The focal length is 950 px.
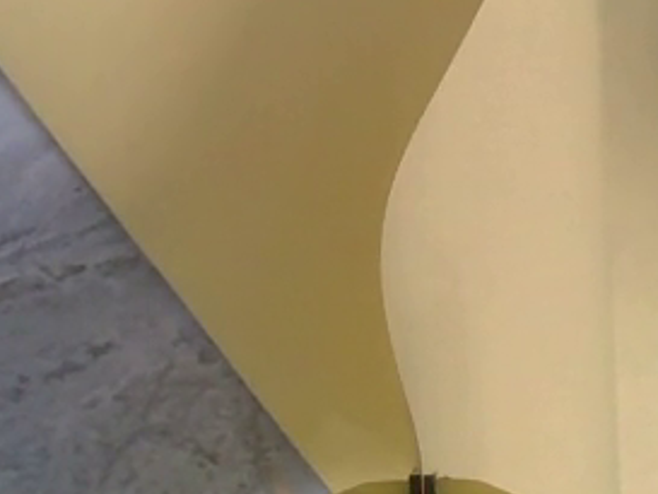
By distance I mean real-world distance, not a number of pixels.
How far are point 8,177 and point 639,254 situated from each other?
94mm

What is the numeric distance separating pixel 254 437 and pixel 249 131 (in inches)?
1.64

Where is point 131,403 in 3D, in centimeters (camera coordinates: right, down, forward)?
(-2.5, 2.0, 12.7)

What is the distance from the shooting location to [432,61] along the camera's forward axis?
5.17 inches

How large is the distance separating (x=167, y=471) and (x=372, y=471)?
0.093ft

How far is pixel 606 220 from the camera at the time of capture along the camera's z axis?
145mm

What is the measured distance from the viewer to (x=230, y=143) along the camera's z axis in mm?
129

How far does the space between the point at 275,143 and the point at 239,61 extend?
1.2 cm

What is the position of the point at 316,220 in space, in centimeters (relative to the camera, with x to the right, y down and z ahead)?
(-0.2, -0.4, 13.3)

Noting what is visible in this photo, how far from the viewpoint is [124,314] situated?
4.98 inches

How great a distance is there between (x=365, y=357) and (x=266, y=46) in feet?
0.150

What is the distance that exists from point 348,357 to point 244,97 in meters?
0.039

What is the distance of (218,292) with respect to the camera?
13.0cm

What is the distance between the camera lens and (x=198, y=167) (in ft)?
0.421

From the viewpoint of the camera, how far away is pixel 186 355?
0.129 m

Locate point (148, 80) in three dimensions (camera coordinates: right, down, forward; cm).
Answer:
(-2.4, -2.2, 12.6)

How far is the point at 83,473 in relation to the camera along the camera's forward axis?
12.6cm

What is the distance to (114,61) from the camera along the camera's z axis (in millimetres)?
125
